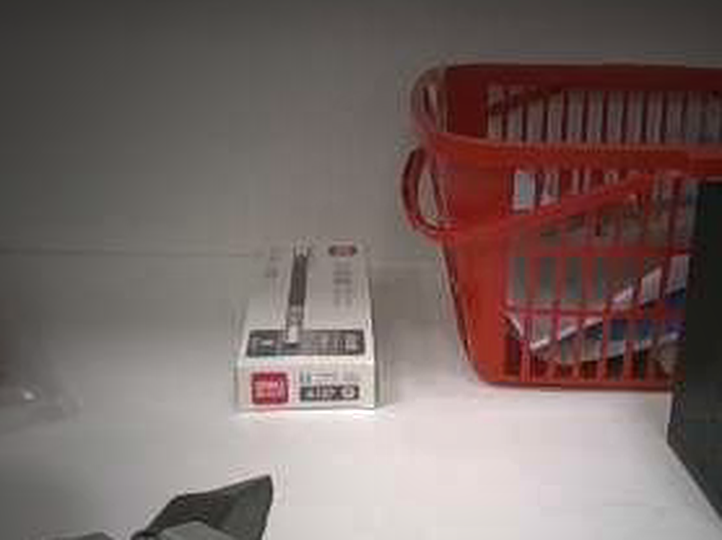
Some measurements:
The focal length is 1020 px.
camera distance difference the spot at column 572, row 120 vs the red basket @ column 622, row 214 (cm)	16.4
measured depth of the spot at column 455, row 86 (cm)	53.4
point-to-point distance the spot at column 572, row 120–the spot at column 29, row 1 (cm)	29.5
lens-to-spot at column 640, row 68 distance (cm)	53.6
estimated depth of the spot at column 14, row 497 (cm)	37.6
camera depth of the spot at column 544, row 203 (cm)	39.0
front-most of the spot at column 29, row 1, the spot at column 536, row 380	spot at column 536, row 380
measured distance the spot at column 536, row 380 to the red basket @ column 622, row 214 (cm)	9.1
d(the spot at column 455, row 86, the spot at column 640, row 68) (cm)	10.1
